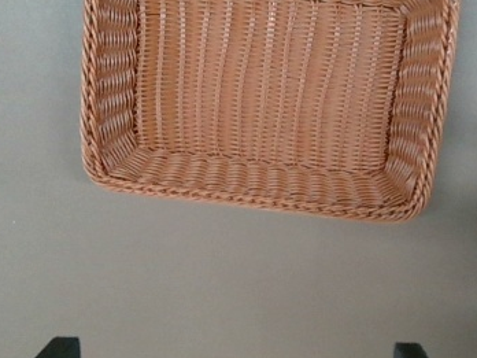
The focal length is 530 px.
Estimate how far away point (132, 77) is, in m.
0.558
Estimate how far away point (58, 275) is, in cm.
61.6
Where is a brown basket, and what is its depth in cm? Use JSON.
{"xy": [265, 76], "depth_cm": 55.7}
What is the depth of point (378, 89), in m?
0.557
